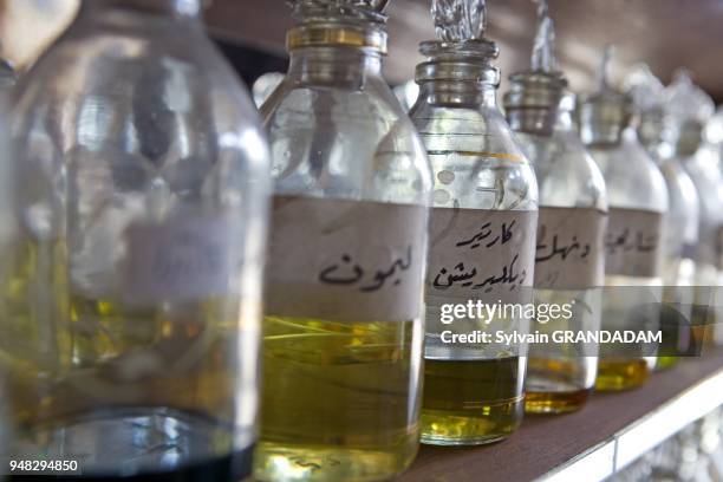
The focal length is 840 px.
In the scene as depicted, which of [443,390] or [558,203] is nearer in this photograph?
[443,390]

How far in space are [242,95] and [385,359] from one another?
0.14 meters

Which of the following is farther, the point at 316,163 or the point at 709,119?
the point at 709,119

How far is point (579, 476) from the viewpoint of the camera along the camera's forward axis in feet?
1.48

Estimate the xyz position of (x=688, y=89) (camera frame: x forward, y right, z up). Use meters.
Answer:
(1.00, 0.39, 0.18)

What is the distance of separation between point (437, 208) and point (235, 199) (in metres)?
0.16

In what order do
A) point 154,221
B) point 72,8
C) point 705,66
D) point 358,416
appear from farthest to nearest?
point 705,66 > point 72,8 > point 358,416 > point 154,221

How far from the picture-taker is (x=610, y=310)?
750mm

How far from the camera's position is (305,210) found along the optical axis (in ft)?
1.15

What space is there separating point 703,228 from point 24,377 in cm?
82

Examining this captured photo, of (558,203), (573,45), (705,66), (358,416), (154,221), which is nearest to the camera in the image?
(154,221)

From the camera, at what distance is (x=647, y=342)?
70cm

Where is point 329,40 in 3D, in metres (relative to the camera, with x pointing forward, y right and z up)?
(0.37, -0.01, 0.09)

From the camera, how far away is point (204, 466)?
1.01 ft

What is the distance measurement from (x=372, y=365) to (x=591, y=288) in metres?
0.25

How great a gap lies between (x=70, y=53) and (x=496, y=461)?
285 millimetres

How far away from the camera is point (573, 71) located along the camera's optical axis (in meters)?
1.13

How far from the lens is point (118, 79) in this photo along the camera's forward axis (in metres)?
0.31

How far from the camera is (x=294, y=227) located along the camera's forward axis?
35 centimetres

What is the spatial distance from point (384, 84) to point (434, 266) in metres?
0.10

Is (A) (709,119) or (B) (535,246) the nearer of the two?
(B) (535,246)

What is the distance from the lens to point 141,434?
0.33 m

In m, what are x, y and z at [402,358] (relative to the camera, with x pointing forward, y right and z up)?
(0.39, 0.02, -0.05)
